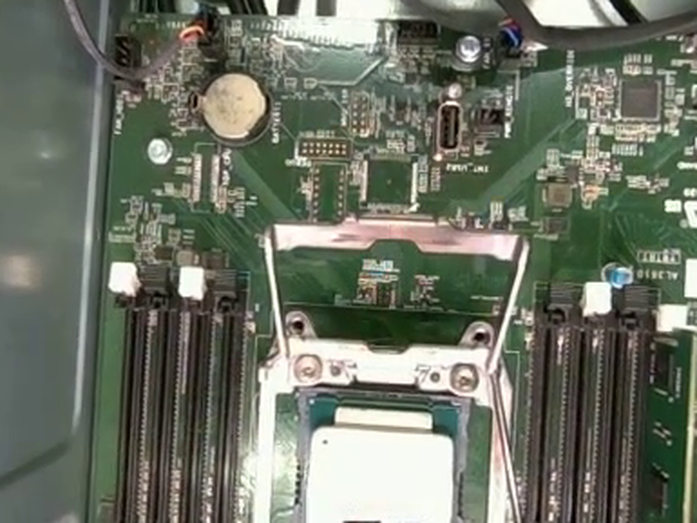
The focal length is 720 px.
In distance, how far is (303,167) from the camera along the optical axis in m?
0.222

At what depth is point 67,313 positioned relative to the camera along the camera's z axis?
0.681 ft

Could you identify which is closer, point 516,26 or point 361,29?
point 516,26

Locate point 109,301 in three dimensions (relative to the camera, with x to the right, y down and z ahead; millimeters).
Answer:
(-75, 12, 222)

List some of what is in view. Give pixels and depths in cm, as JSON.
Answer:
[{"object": "cpu cover", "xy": [397, 241], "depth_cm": 21.9}]

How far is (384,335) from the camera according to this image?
22.0 cm

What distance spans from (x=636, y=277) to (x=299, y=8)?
0.138m

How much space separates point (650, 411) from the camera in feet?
0.679

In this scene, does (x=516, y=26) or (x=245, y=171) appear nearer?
(x=516, y=26)

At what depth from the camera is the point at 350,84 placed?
221 mm

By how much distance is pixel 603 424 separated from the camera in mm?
213

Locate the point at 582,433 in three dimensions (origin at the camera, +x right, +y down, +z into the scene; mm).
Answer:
(69, 51, 214)

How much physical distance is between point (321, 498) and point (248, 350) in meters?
0.049

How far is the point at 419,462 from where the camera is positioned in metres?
0.211

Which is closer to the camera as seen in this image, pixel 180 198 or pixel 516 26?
pixel 516 26

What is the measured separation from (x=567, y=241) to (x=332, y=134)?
0.257ft

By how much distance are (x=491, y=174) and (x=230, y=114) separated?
0.081m

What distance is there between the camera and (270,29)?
223 mm
